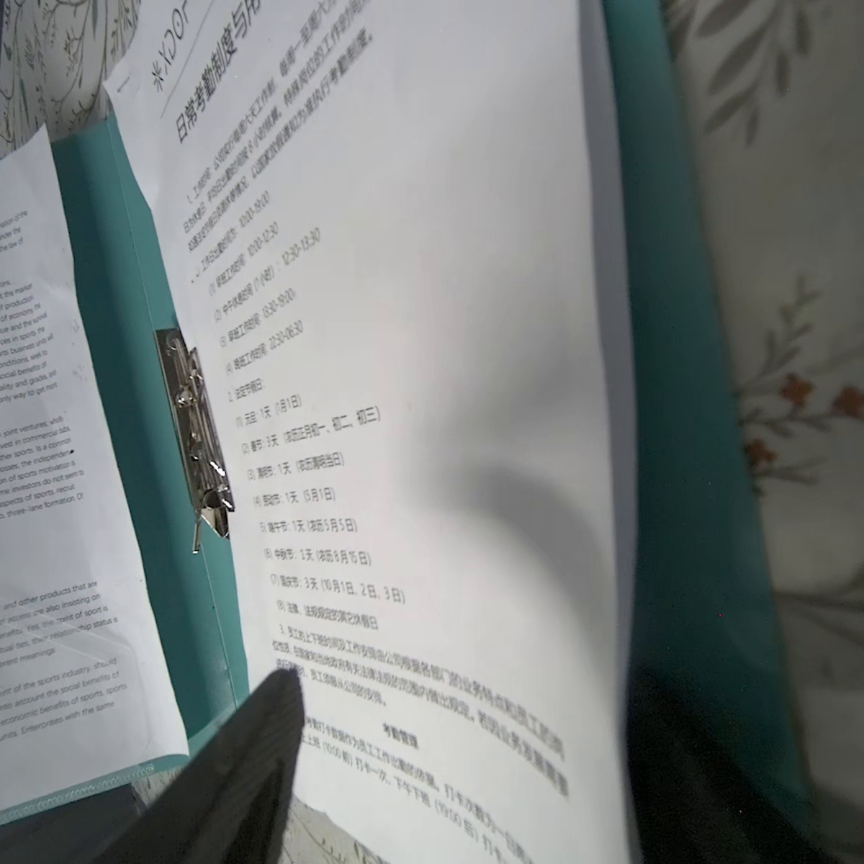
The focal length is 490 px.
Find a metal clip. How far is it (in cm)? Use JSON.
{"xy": [210, 493], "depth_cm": 22.4}
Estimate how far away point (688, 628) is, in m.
0.086
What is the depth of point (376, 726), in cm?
15.6
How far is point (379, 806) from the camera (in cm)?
16.4
